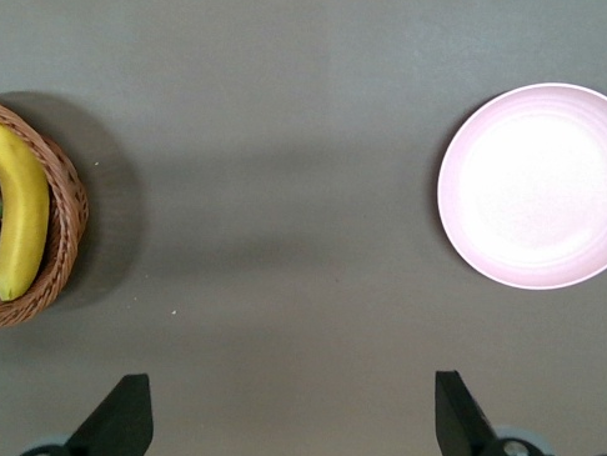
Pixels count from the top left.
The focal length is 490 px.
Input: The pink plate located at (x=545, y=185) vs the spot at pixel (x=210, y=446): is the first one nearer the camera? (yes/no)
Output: Yes
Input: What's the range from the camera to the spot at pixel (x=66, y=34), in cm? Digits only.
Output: 50.0
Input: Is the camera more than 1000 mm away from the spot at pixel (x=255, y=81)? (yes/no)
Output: No
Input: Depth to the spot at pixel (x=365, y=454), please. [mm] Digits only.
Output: 566
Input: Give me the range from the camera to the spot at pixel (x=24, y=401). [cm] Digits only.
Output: 62.2
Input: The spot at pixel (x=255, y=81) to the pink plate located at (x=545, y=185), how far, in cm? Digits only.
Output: 30.4
